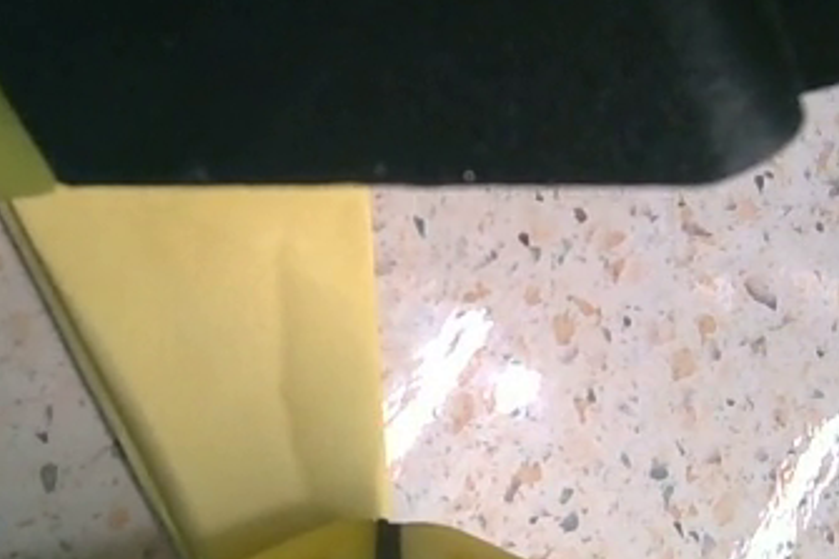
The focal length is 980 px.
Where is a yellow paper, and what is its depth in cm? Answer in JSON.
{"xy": [214, 307], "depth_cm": 8.9}
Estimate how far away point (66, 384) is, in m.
0.085
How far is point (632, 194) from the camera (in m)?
0.117
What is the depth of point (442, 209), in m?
0.104
